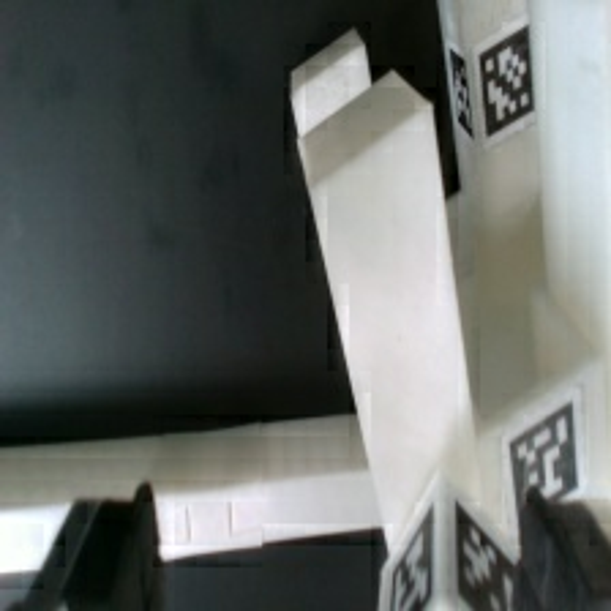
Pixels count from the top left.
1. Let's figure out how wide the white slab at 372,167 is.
3.0 centimeters
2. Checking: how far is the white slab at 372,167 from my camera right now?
10.2 centimeters
